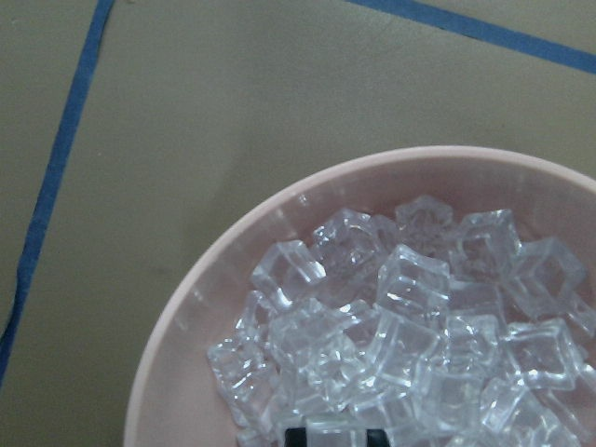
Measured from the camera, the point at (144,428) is 138 mm away.
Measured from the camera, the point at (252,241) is 151 mm away.
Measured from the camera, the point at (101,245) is 231 mm away.
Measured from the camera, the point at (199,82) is 230 mm away.
